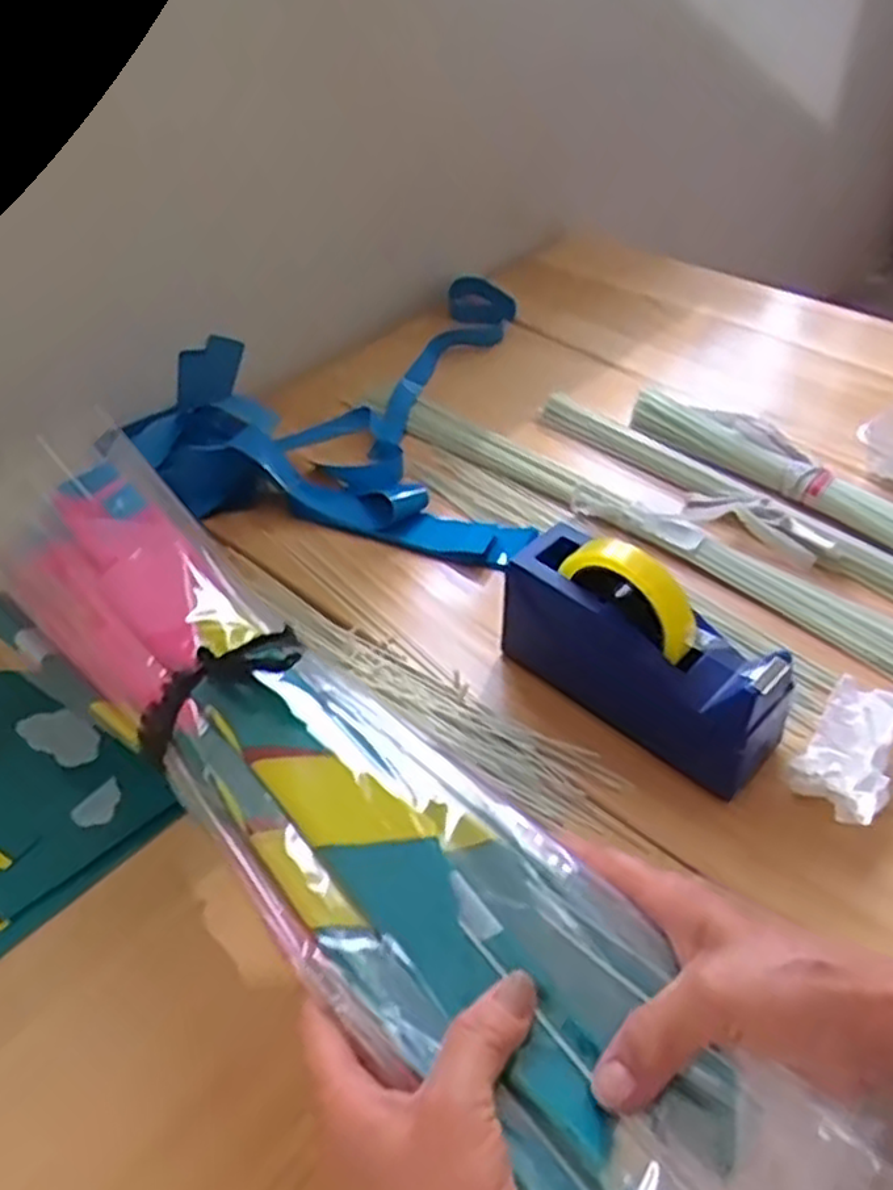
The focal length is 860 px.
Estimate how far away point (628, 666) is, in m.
0.56
